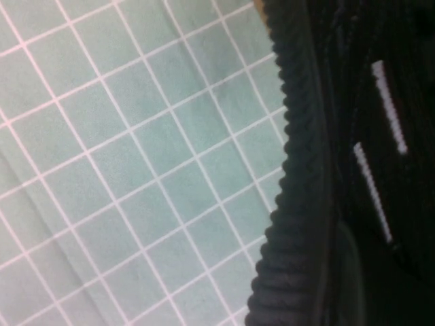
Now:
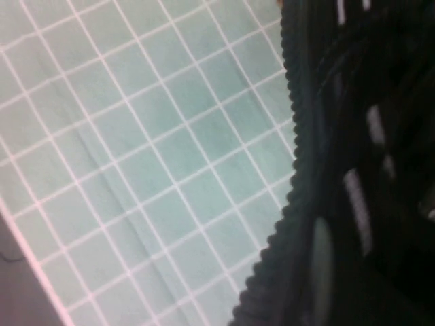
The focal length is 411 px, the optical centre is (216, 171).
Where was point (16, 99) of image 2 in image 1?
out of view
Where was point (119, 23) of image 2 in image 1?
out of view
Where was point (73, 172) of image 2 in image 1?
out of view
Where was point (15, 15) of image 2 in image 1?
out of view
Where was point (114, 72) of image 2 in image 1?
out of view
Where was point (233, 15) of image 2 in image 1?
out of view
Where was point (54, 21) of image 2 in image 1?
out of view
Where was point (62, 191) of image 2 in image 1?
out of view
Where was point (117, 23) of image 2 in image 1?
out of view
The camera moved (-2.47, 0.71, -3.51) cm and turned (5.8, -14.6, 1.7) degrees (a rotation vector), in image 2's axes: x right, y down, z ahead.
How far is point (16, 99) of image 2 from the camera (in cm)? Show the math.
Same point in image 1: out of view, so can't triangulate
Depth by eye ≈ 43.7 cm
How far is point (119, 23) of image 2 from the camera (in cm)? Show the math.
Same point in image 1: out of view, so can't triangulate
Depth by eye ≈ 46.1 cm
